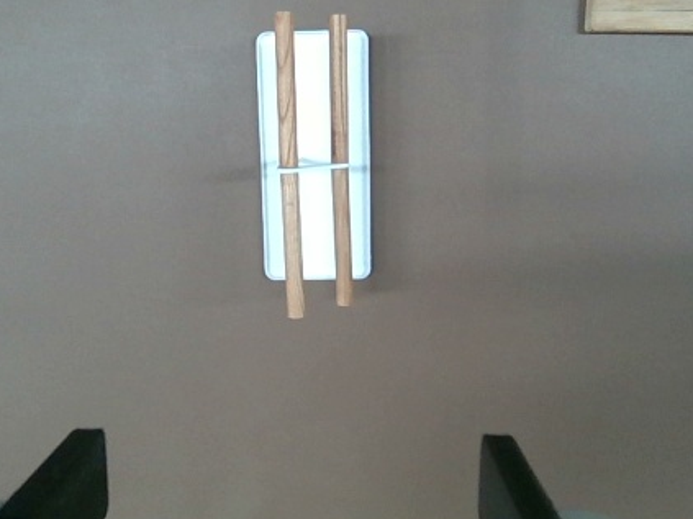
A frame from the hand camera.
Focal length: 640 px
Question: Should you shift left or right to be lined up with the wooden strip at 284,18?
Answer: Left

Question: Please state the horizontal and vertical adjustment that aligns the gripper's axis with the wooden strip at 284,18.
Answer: Left by 2.8 cm, up by 19.2 cm

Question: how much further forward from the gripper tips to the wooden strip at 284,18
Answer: 32.6 cm

